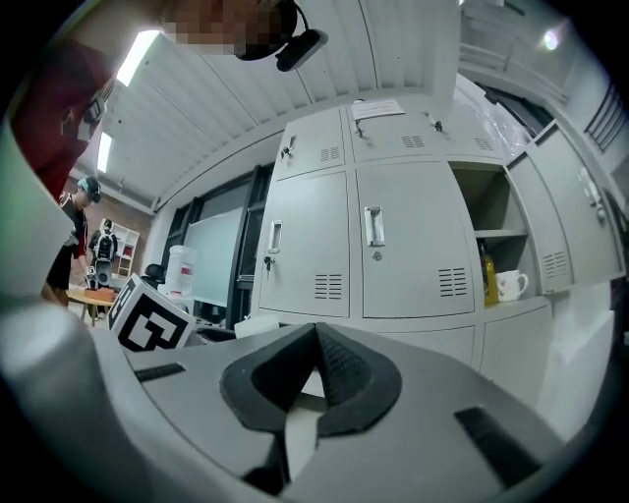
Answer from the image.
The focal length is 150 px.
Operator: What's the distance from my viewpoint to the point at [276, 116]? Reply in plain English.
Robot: Its depth is about 140 cm.
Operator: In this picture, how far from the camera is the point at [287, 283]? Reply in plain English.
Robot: It's roughly 40 cm from the lens.
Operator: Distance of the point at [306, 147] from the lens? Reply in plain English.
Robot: 53 cm.
